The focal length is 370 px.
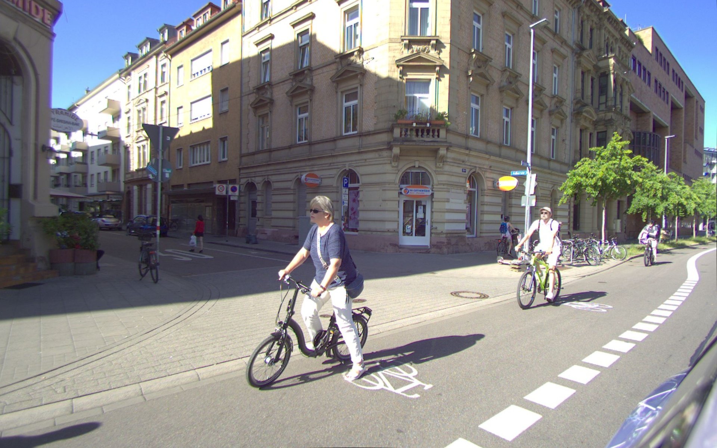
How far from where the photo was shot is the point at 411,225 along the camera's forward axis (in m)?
19.5

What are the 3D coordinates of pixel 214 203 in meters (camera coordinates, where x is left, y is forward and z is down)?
(9.82, 26.10, -1.09)

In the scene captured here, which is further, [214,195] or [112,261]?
[214,195]

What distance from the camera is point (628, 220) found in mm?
32227

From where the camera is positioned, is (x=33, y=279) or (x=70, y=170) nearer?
(x=33, y=279)

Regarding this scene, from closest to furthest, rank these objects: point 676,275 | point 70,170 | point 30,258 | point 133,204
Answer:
1. point 30,258
2. point 676,275
3. point 133,204
4. point 70,170

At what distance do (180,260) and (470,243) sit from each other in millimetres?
12269

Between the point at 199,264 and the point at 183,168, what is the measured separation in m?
19.8

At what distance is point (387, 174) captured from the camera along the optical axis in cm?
1620

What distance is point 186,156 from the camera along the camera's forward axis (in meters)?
28.9

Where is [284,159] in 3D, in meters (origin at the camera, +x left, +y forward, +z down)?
(3.85, 20.63, -3.24)

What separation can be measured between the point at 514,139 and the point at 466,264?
33.8ft

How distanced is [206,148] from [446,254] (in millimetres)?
19845

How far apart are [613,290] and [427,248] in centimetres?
802

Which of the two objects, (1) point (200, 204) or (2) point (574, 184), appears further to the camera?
(1) point (200, 204)

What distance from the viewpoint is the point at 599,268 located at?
12.8 m

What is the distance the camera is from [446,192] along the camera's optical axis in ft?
53.0

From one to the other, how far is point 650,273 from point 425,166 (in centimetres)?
869

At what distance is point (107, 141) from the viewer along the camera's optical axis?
4196cm

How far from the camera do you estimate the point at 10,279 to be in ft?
24.6

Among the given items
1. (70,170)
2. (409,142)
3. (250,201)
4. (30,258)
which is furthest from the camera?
(70,170)

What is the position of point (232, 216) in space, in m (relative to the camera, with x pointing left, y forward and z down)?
(8.36, 25.54, -0.23)

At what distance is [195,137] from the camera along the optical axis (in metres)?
28.0
